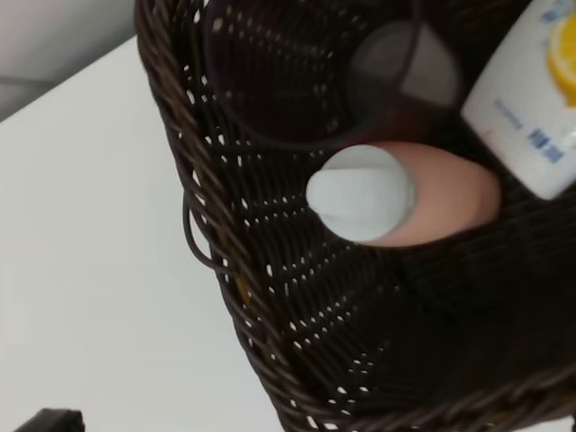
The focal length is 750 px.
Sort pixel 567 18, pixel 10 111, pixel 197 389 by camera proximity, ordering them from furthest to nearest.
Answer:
pixel 10 111
pixel 197 389
pixel 567 18

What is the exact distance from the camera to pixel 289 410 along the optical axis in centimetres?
25.5

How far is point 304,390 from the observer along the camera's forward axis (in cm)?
25.3

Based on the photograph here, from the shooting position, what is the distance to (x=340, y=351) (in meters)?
0.279

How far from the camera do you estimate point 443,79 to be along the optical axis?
0.945ft

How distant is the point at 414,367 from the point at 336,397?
38 mm

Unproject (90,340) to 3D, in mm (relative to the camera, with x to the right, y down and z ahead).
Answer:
(-109, 68, 417)

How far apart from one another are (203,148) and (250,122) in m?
0.034

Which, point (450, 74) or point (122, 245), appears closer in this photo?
point (450, 74)

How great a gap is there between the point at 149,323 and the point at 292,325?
151mm

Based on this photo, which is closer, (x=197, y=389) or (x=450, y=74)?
(x=450, y=74)

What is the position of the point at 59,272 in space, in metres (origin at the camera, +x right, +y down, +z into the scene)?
(-0.127, 0.031, 0.423)

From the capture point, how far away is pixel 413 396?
0.821 feet

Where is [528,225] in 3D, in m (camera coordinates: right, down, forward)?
(0.097, 0.004, 0.306)

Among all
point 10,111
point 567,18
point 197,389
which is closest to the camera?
point 567,18

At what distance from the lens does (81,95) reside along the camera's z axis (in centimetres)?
40.6

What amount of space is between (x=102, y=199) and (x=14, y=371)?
121mm

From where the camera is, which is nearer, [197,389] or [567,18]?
[567,18]

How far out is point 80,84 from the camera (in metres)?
0.406

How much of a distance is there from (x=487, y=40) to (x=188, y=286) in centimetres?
18.8

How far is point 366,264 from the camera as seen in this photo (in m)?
0.320

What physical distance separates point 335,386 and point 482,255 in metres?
0.093

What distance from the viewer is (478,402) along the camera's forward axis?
22.8 cm
